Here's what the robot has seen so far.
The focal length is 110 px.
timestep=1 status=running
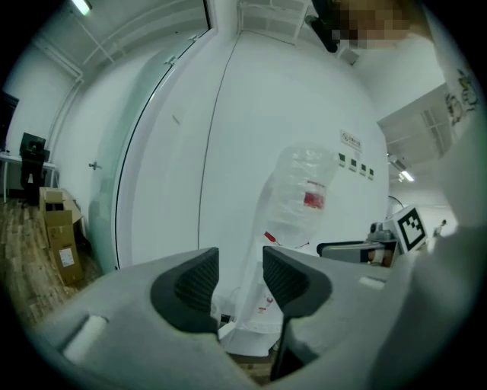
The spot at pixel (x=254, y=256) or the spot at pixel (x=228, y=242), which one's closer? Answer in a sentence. Weighing the spot at pixel (x=228, y=242) against the spot at pixel (x=254, y=256) for camera distance, the nearer is the spot at pixel (x=254, y=256).
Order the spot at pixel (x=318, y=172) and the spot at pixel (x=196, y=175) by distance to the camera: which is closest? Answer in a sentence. The spot at pixel (x=318, y=172) and the spot at pixel (x=196, y=175) differ in depth, and the closer of them is the spot at pixel (x=318, y=172).
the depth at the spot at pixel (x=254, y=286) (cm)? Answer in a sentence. The estimated depth of the spot at pixel (x=254, y=286) from the camera is 37.2 cm.
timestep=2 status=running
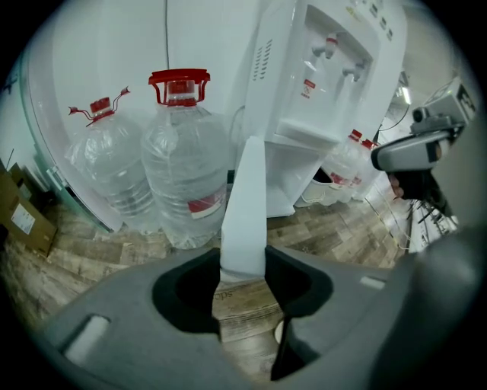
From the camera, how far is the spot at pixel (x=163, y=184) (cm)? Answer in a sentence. The estimated depth of the spot at pixel (x=163, y=184) from the camera is 24.1 cm.
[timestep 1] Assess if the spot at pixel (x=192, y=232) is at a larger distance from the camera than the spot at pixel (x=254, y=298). yes
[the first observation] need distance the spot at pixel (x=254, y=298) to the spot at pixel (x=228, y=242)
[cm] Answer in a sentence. The 3D distance between the spot at pixel (x=254, y=298) and the spot at pixel (x=228, y=242) comes to 32.7 cm.
